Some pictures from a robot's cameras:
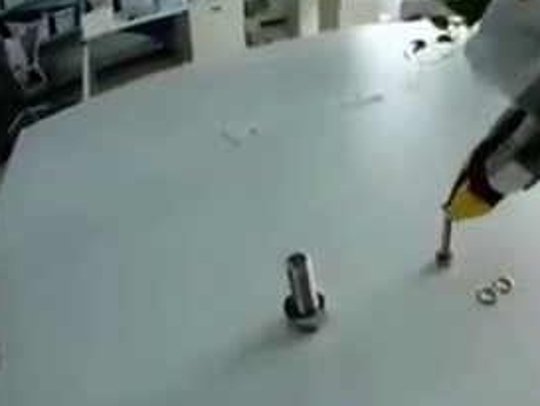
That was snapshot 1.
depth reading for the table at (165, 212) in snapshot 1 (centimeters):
53.2
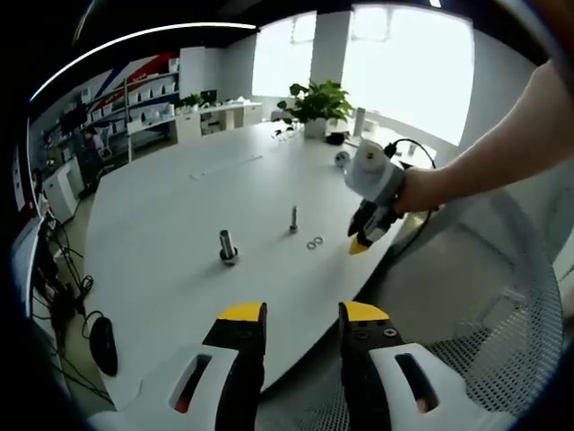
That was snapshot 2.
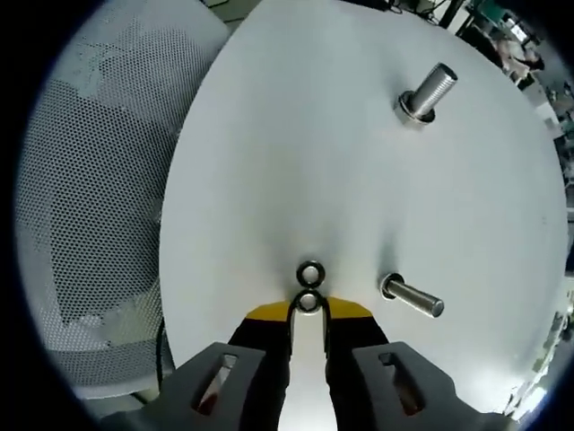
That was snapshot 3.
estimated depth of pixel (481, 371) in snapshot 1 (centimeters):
27.1
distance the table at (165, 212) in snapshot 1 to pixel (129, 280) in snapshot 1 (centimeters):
11.7
